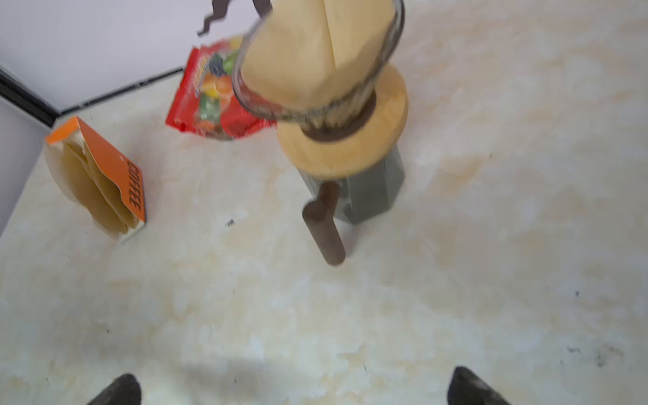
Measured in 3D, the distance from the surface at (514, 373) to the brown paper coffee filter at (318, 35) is 10 inches.
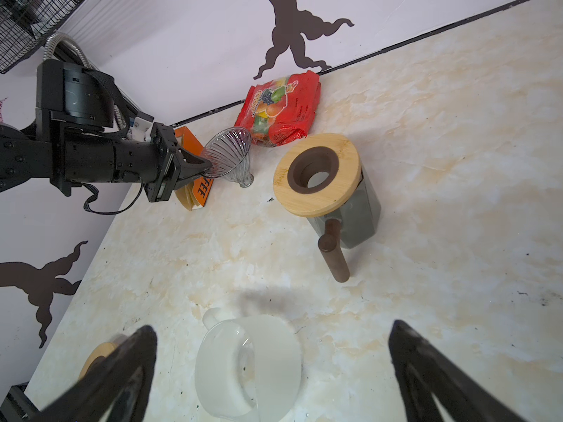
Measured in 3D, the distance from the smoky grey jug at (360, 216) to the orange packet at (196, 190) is 13 inches.
